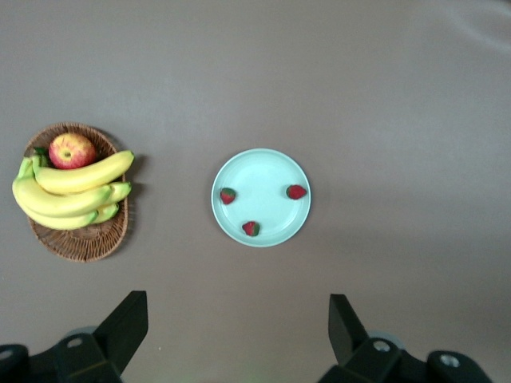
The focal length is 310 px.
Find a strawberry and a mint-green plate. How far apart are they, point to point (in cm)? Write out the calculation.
Strawberry: pixel (295, 191), depth ≈ 61.4 cm
Mint-green plate: pixel (259, 175), depth ≈ 63.4 cm
Offset across the image ≈ 7.9 cm
Depth offset = 63.4 - 61.4 = 2.0 cm
Total distance = √(offset across the image² + depth offset²) = √(7.9² + 2.0²) = 8.1 cm
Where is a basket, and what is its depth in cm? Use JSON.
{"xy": [93, 242], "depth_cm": 64.6}
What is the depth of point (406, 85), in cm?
61.5
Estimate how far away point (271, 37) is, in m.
0.600
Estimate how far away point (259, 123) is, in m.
0.624
